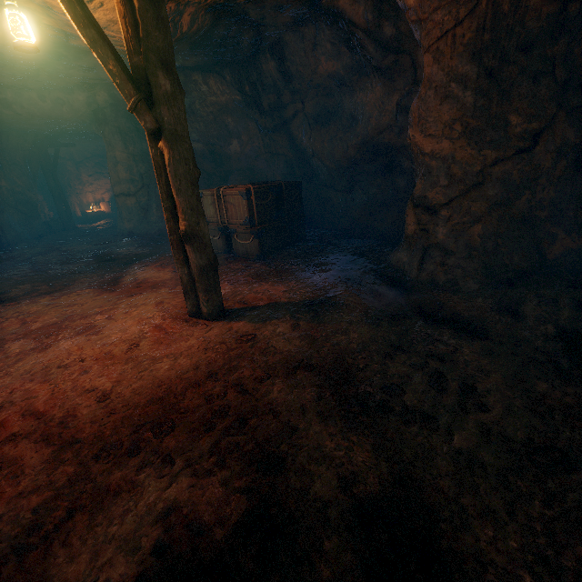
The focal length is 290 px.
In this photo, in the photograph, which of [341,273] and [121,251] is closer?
[341,273]

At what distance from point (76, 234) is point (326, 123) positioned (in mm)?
12850

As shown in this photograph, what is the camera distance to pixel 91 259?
8.73 meters

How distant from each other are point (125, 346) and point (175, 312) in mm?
999

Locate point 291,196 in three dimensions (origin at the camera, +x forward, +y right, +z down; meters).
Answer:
(7.78, 0.01, -2.52)

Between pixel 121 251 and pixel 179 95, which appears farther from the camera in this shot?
pixel 121 251

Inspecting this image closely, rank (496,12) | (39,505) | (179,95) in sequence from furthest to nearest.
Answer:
(496,12), (179,95), (39,505)

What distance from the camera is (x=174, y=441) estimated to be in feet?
7.97

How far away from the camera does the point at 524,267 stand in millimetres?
4391

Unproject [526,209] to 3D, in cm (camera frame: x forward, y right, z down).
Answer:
(483, 390, -135)

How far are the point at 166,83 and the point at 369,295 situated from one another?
3.89m

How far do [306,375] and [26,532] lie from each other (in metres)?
2.34

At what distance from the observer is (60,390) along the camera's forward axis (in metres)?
3.15

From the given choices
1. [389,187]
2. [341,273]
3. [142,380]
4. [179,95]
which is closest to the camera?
[142,380]

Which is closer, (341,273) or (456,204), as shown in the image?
(456,204)

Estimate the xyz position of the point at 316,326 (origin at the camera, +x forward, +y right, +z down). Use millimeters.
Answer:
(4004, 357, 482)

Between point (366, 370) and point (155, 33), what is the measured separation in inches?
168

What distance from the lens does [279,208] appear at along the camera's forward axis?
759 centimetres

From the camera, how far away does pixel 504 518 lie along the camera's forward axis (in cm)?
176

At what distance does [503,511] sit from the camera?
1786 mm

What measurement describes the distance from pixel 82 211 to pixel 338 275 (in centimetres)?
2213

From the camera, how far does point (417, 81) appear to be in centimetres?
591

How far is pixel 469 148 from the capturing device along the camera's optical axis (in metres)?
4.43
